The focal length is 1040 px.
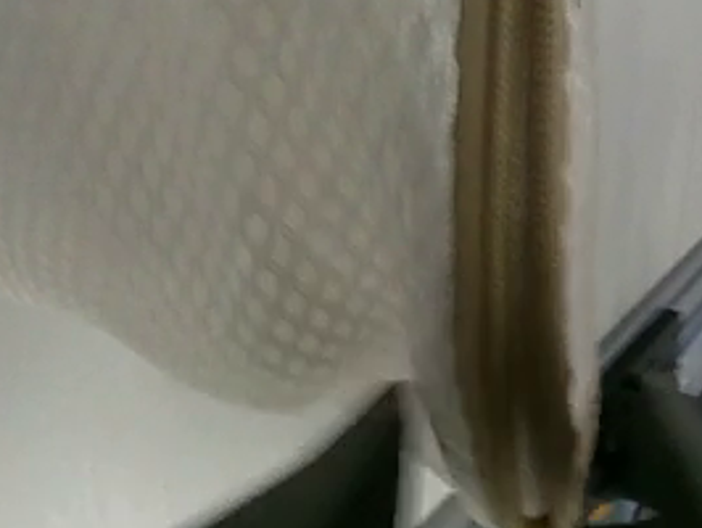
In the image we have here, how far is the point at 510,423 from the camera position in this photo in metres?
0.127

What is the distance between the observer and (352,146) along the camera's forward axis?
5.20 inches

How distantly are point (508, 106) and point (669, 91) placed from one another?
44.6cm

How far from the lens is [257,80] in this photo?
0.457ft

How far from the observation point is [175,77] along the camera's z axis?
0.483 feet

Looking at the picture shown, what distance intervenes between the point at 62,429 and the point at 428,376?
133 millimetres

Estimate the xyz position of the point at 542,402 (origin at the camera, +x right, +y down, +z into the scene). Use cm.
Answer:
(2.4, 1.7, 12.6)

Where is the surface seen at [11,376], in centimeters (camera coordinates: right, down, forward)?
(-6.8, 2.3, 22.5)

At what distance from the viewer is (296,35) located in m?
0.133

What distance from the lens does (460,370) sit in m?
0.126

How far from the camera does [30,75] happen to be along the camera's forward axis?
162 mm

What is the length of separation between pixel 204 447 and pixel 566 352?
17.3cm

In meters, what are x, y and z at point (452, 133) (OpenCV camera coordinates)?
(0.012, -0.015, 0.119)

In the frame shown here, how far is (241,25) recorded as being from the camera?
138 millimetres

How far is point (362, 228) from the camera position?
0.136 metres

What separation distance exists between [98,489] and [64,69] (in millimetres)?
125
